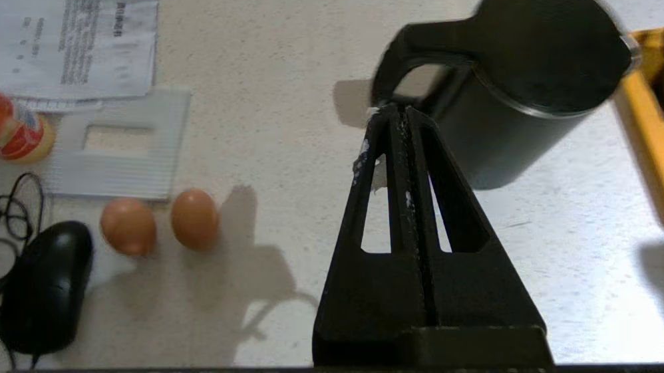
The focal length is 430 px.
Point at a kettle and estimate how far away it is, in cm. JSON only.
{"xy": [526, 74], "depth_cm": 29.8}
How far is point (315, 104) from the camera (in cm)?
48.2
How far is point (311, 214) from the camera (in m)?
0.44
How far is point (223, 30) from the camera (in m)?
0.51
